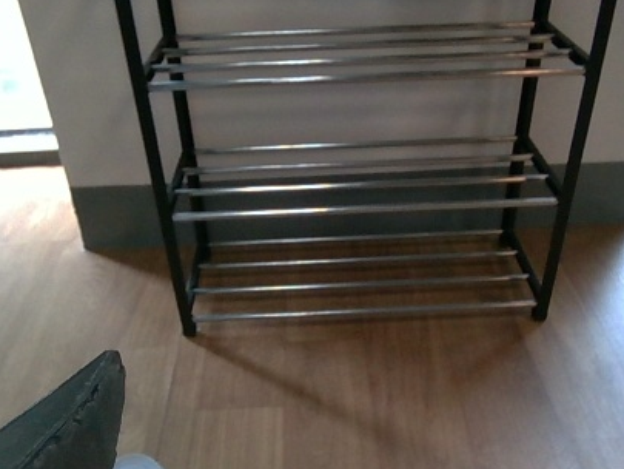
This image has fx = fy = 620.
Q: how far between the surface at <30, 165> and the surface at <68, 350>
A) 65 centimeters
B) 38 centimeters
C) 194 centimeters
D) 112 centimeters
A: A)
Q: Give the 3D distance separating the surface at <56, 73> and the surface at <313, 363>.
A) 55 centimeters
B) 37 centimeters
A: A)
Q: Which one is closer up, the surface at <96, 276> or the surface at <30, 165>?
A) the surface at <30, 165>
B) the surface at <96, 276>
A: B)
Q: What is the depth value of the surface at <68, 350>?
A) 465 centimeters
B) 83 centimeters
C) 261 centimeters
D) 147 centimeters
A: B)
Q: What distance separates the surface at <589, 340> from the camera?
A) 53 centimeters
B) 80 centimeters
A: B)
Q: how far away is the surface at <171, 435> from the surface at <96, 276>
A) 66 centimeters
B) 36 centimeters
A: B)
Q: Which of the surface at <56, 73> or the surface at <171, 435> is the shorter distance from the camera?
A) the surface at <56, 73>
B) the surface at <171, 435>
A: B)
